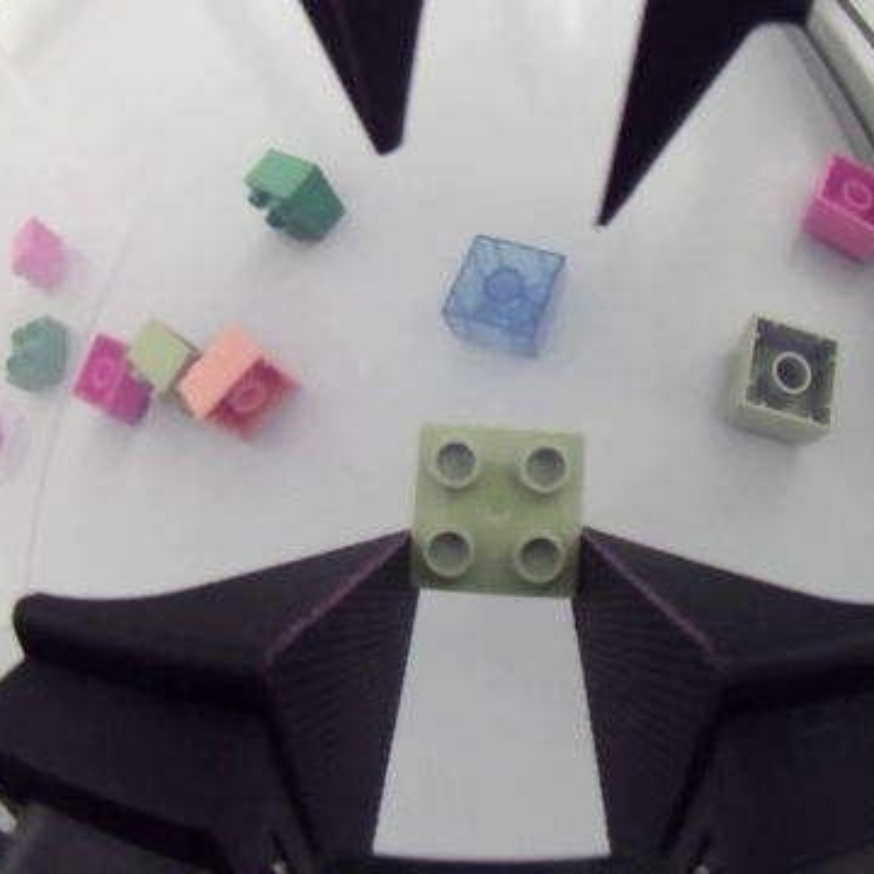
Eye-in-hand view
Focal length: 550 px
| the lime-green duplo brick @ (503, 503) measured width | 30 millimeters |
